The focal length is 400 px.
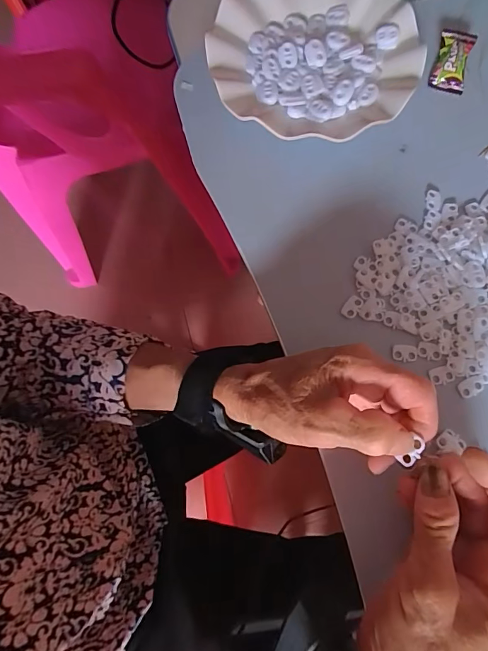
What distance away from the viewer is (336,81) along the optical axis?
325 mm

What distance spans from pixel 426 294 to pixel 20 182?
868 mm

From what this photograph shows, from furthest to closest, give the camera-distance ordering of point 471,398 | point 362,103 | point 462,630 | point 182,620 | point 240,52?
point 182,620, point 240,52, point 362,103, point 471,398, point 462,630

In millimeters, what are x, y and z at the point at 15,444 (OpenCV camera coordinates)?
(-145, 80, 308)

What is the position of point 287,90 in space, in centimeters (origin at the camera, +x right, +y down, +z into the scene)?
(4.4, -19.9, 32.9)

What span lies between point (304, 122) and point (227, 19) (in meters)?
0.130

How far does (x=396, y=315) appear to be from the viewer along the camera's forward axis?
0.281 m

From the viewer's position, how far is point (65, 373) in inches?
12.47

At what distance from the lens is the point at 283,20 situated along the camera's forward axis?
1.172 ft

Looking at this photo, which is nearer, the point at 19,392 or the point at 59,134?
the point at 19,392

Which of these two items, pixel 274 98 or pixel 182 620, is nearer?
pixel 274 98

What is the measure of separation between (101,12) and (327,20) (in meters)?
0.880

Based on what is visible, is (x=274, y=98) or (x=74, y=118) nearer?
(x=274, y=98)

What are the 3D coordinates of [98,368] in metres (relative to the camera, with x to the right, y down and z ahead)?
(-0.094, 0.030, 0.308)

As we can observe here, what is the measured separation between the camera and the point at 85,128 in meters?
0.695

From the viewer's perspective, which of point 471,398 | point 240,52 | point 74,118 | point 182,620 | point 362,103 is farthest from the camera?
point 74,118

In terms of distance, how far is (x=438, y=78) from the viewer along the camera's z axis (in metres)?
0.323

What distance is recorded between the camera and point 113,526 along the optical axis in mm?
361

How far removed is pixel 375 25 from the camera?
13.52 inches

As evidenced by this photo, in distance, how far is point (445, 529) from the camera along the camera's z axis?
182 mm

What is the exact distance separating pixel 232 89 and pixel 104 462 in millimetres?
348

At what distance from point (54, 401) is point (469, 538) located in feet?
0.970

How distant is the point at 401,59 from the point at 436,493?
0.349m
